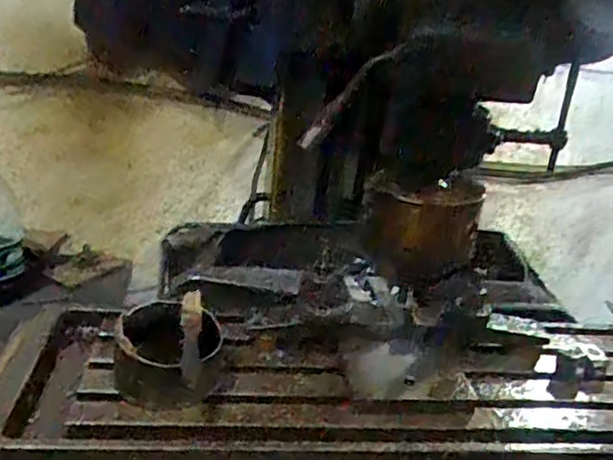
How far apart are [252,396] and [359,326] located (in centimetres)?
14.9

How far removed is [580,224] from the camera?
1954mm

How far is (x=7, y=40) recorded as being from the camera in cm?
166.9

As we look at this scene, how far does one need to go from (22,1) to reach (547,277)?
1.77 m

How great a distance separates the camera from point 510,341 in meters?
0.73

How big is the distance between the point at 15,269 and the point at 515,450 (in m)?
1.28

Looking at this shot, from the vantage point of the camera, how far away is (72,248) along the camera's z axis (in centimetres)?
167.9

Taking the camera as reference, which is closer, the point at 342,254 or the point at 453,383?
the point at 453,383

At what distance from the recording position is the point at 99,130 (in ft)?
5.73

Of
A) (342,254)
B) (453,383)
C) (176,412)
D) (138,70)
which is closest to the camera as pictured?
(176,412)

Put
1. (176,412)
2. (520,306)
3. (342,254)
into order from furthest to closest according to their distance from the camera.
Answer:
(342,254) > (520,306) > (176,412)

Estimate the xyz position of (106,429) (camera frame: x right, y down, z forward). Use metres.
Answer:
(-0.184, 0.184, 0.566)

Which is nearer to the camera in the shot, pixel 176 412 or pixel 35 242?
pixel 176 412

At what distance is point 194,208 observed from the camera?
182.2cm

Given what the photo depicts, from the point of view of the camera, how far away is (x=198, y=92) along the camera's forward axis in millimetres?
1642

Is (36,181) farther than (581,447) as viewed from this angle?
Yes

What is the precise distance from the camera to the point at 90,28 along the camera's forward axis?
1.59 m

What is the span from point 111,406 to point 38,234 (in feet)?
3.83

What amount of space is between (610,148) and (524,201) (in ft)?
0.96

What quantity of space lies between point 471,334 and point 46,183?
1.40 meters

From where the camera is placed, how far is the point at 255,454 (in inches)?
22.09

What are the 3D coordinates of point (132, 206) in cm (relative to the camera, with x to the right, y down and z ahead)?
(-50.4, -6.9, 178.4)

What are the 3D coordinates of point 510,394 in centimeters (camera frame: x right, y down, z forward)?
(22.2, 17.9, 67.0)
